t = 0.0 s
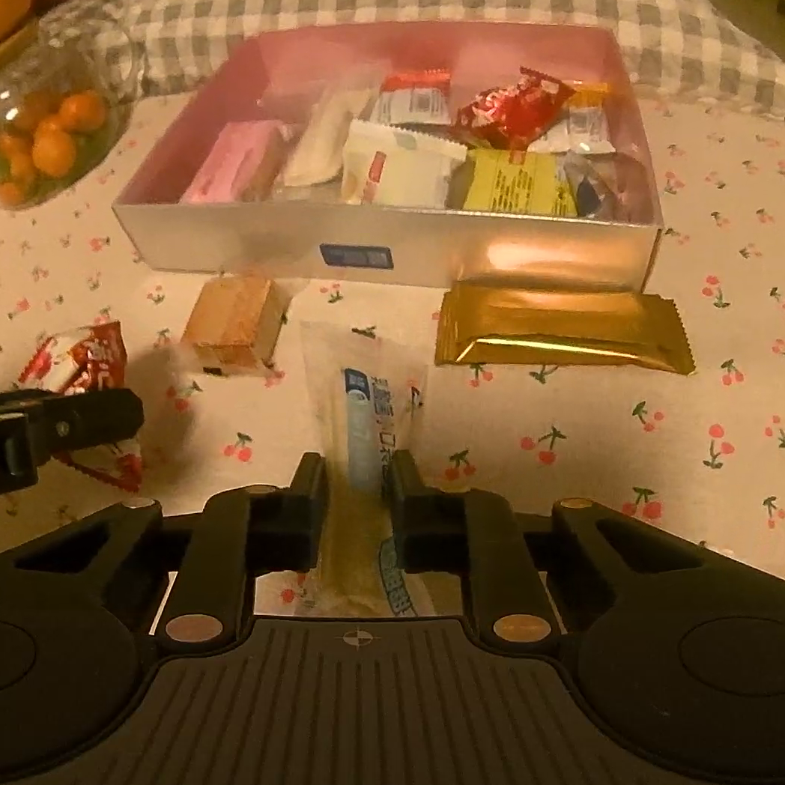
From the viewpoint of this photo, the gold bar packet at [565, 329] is 208 mm away.
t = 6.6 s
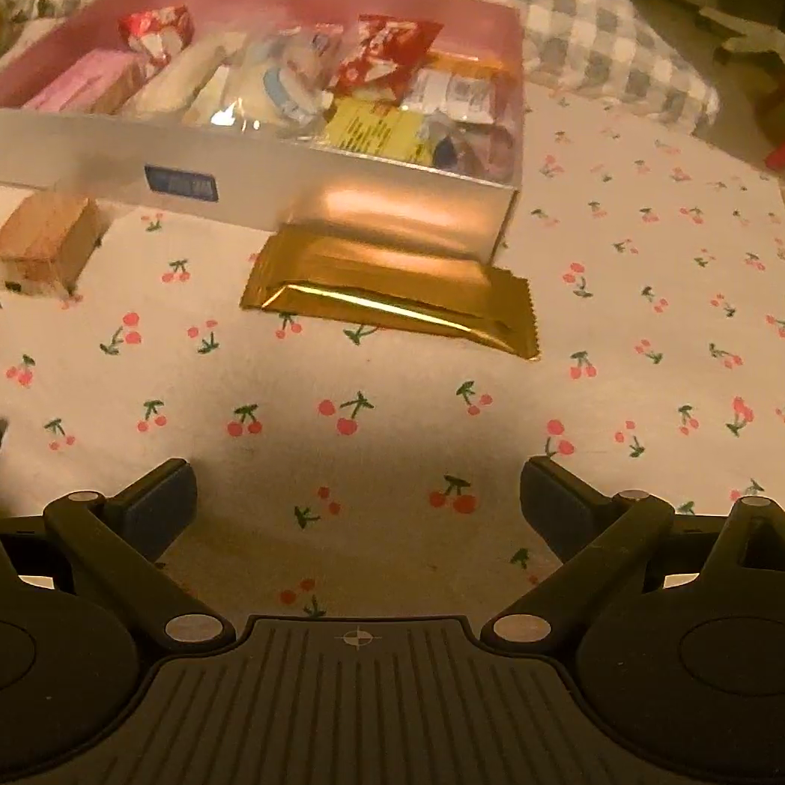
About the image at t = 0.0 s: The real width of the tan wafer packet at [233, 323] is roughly 40 mm.
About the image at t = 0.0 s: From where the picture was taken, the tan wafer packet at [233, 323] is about 232 mm away.
